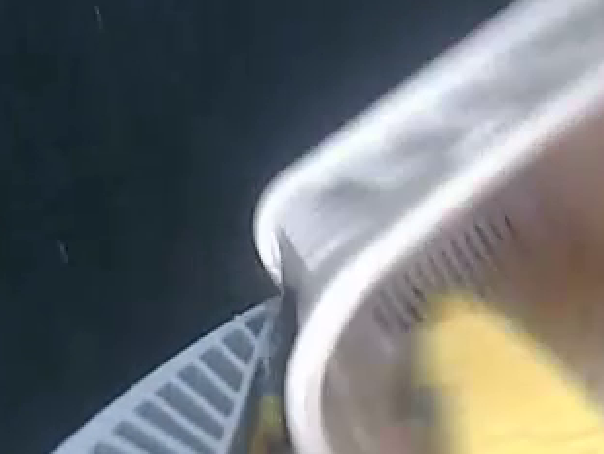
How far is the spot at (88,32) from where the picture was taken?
233 millimeters

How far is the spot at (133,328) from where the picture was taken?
236 millimeters

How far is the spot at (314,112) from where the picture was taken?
244 millimeters

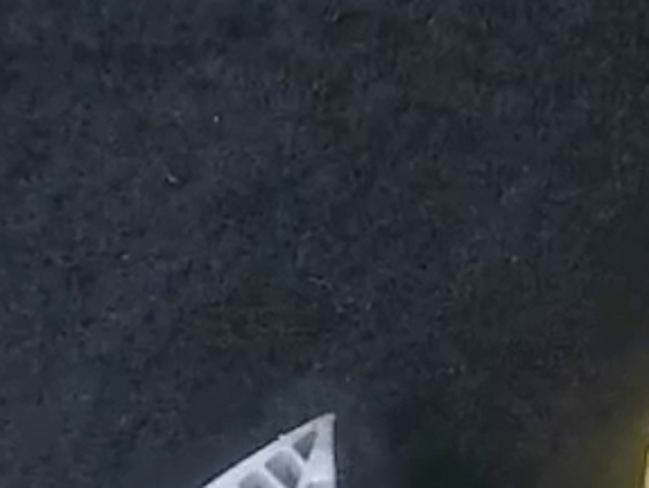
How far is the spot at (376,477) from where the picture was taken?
147 millimeters

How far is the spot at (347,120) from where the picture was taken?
155 millimeters

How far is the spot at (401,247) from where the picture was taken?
153 millimeters

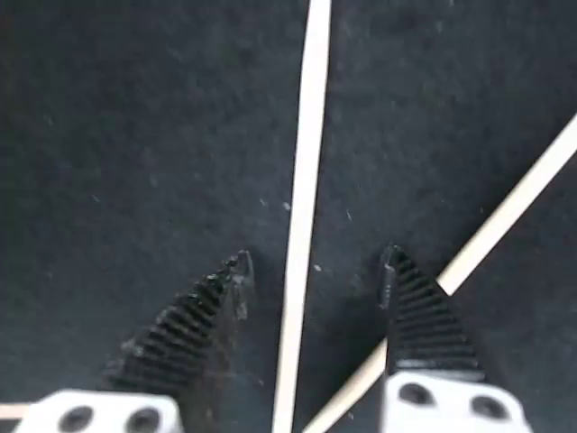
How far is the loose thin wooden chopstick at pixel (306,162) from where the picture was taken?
118 millimeters

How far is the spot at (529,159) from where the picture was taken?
123 millimeters

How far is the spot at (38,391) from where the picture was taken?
138 millimeters

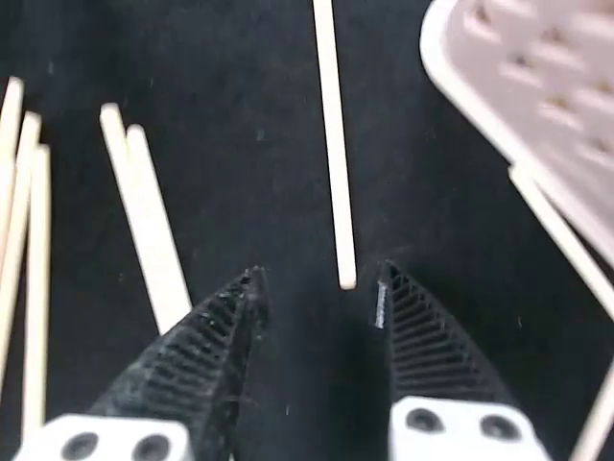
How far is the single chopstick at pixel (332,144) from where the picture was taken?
146 millimeters

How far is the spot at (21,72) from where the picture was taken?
142 millimeters

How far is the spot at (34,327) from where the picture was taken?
149 millimeters

